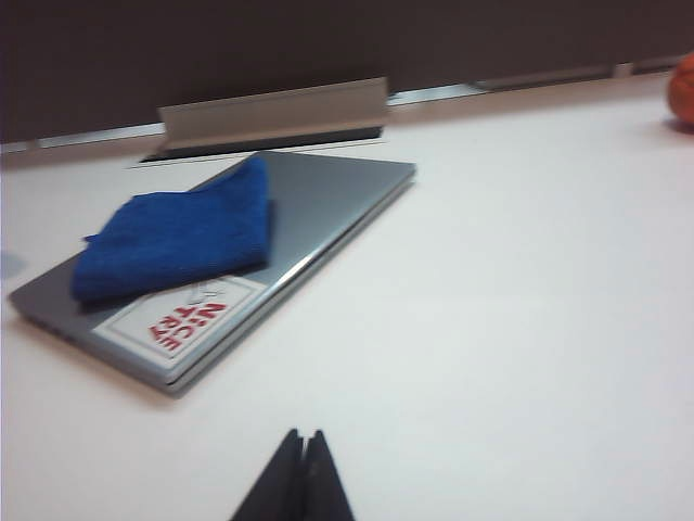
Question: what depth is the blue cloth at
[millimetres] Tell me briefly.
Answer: The z-distance from the camera to the blue cloth is 418 mm.

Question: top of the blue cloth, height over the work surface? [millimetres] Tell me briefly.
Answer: The top of the blue cloth is 53 mm above the work surface.

